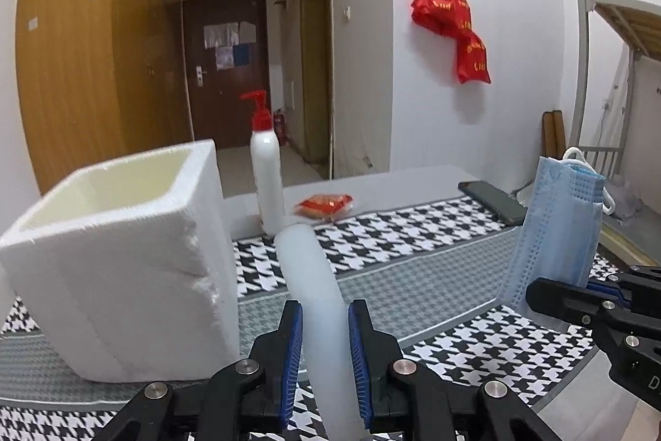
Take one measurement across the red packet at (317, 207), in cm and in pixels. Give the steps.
Real span ≈ 8.8 cm
Edges: (294, 207), (349, 207)
Span in pixels = 349 - 294 = 55 px
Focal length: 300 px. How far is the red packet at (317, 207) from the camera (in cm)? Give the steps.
Distance from the camera = focal length × real span / span in pixels = 300 × 8.8 / 55 = 48.0 cm
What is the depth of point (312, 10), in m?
2.217
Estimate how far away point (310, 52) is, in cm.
244.5
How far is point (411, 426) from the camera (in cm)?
6.0
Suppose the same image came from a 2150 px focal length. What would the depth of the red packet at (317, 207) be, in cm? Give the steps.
Distance from the camera = focal length × real span / span in pixels = 2150 × 8.8 / 55 = 344.0 cm
